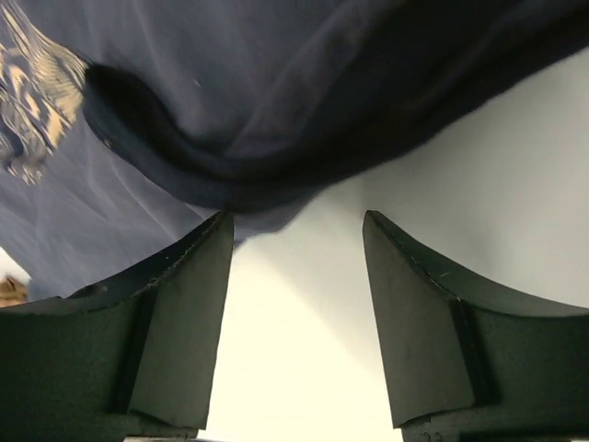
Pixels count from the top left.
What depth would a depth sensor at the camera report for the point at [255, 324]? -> about 0.239 metres
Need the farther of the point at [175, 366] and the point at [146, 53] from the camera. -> the point at [146, 53]
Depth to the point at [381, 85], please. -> about 0.116 metres
